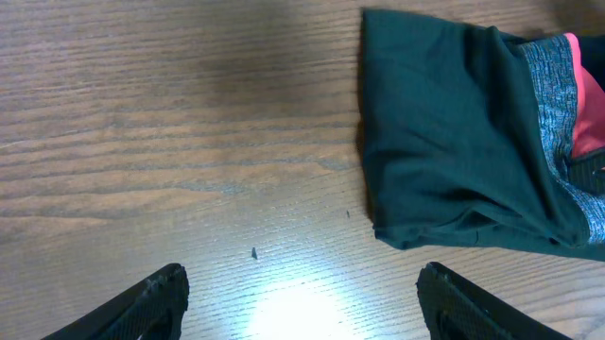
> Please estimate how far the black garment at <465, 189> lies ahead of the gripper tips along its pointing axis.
Roughly 14.8 centimeters.
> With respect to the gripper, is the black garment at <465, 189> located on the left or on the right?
Right.
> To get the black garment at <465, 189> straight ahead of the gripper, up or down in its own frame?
Down.
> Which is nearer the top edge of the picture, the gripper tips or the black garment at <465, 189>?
The black garment at <465, 189>.
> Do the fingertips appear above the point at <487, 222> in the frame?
No.
